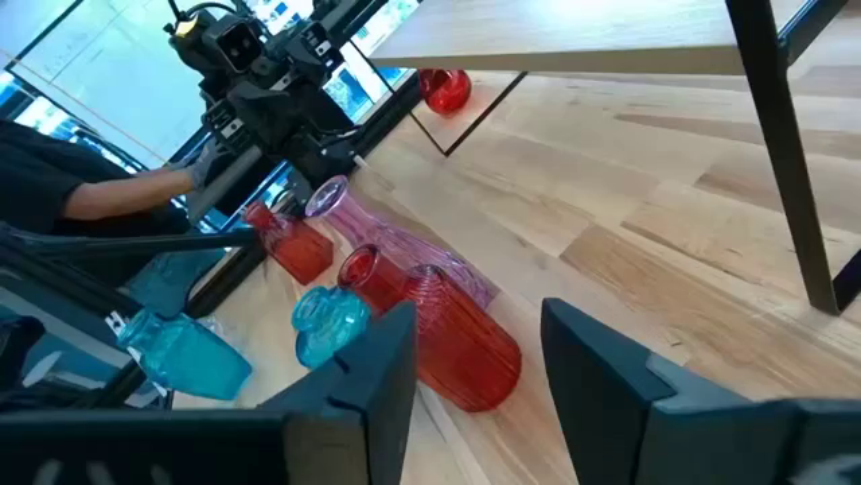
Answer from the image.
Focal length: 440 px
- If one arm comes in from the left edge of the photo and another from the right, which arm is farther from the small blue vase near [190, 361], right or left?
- right
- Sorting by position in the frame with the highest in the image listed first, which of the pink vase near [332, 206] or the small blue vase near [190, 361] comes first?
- the pink vase
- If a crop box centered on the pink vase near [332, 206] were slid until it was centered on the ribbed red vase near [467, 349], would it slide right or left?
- right
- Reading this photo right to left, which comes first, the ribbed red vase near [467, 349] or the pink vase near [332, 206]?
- the ribbed red vase
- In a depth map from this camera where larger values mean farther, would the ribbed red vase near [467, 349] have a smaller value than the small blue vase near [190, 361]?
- yes
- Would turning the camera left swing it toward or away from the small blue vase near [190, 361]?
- toward
